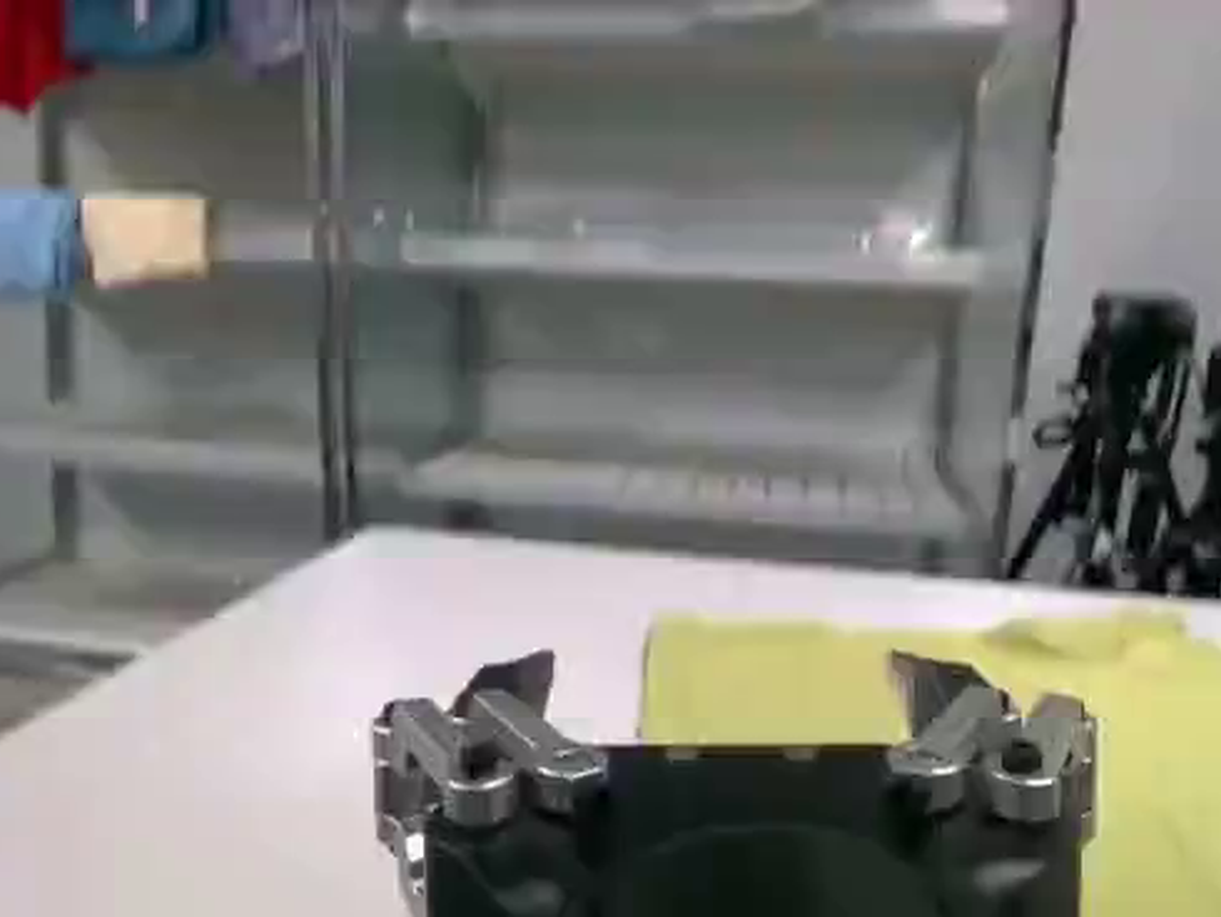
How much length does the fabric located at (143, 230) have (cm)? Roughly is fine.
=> 20
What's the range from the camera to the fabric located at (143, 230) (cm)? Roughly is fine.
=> 130
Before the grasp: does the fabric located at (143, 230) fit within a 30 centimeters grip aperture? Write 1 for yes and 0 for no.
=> 1
